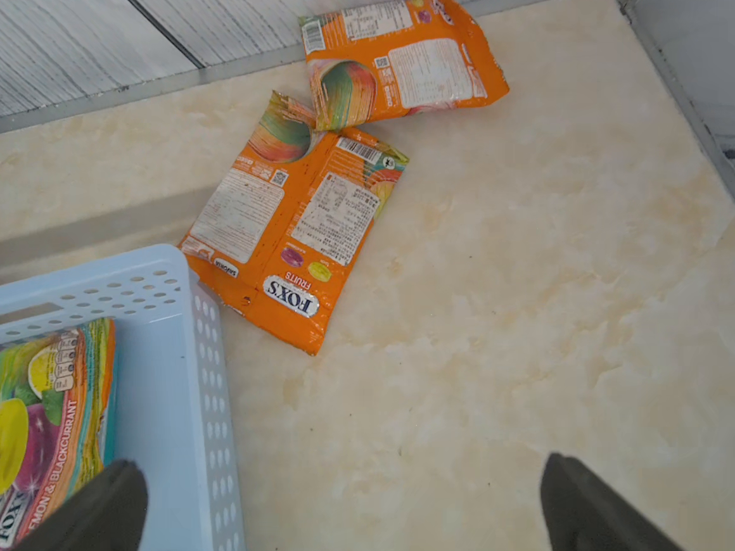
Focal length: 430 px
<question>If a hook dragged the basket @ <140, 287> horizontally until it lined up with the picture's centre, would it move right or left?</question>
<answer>right</answer>
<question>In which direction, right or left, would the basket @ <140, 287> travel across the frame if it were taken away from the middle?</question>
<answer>left</answer>
